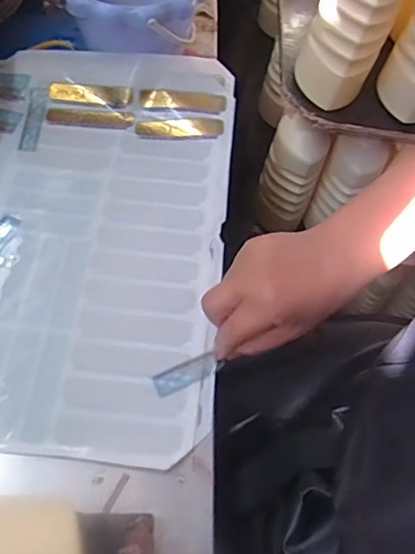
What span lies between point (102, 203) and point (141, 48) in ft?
0.559

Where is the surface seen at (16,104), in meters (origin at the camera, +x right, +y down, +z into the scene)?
(-0.207, -0.186, 0.565)

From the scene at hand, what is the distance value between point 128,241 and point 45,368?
0.133 meters

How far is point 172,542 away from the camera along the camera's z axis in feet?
1.268

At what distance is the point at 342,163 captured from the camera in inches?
26.68

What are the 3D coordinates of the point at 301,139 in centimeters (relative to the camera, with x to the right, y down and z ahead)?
(11.4, -16.7, 64.7)

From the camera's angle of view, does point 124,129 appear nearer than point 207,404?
No

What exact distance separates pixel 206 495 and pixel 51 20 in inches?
22.09

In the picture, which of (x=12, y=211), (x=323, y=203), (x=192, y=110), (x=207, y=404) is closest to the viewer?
(x=207, y=404)

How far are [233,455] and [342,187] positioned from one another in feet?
1.297

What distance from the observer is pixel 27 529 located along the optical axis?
286 mm

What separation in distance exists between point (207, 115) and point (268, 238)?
0.193 meters

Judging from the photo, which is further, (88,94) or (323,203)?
(323,203)

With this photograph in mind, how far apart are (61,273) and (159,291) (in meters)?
0.088

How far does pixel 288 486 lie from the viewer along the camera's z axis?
1.235 ft

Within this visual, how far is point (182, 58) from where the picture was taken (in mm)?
547

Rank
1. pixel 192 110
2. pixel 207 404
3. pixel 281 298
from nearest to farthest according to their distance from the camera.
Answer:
pixel 281 298 → pixel 207 404 → pixel 192 110

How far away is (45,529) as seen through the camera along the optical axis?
0.290 m

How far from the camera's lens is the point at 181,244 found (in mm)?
498

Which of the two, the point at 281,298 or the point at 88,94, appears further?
the point at 88,94

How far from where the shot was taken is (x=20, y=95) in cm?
56.6

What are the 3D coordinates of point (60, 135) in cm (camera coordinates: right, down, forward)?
(-15.5, -14.9, 55.1)

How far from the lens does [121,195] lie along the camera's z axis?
517 millimetres
